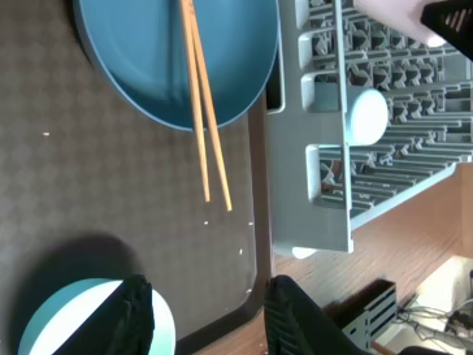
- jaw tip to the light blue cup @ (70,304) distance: 22.3 cm
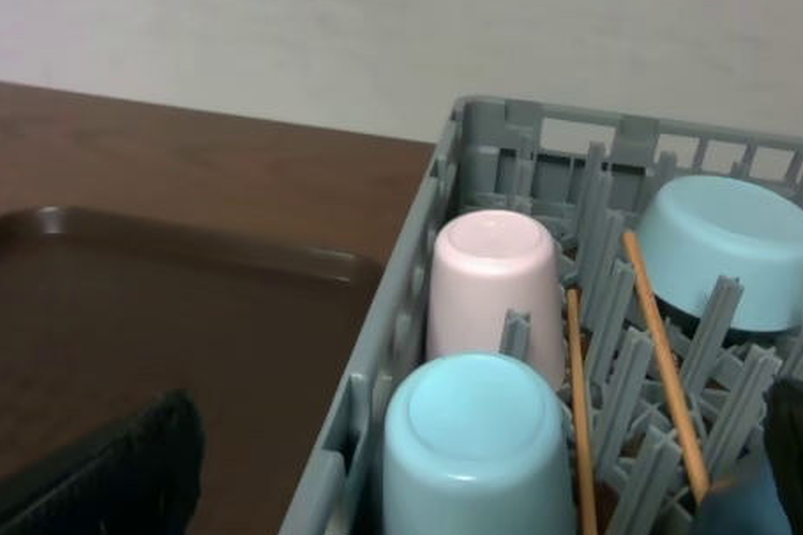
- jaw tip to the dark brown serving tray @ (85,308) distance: 34.5 cm
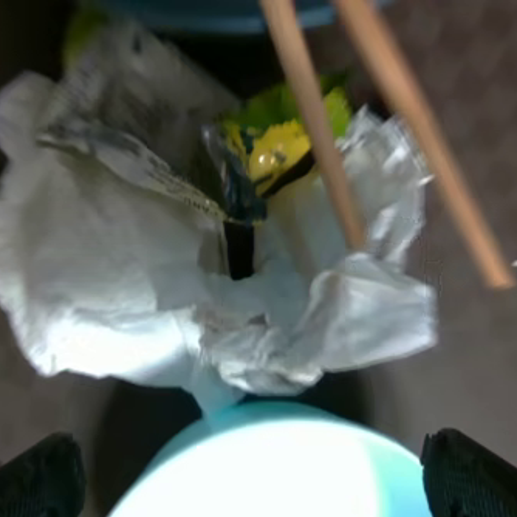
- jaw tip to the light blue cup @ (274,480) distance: 9.5 cm
